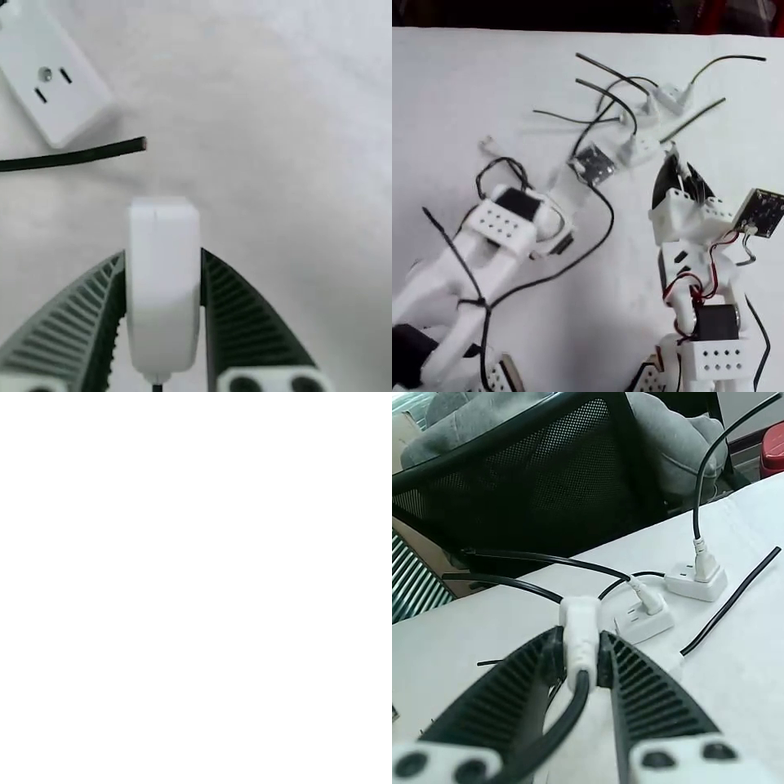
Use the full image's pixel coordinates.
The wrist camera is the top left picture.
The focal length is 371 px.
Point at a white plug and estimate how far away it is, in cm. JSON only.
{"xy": [161, 237], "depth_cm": 11.0}
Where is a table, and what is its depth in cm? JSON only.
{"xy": [323, 123], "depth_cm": 13.8}
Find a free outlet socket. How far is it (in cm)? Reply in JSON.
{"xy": [49, 81], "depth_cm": 13.8}
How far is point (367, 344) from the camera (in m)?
0.162
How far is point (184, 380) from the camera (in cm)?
17.2
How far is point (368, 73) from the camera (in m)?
0.132
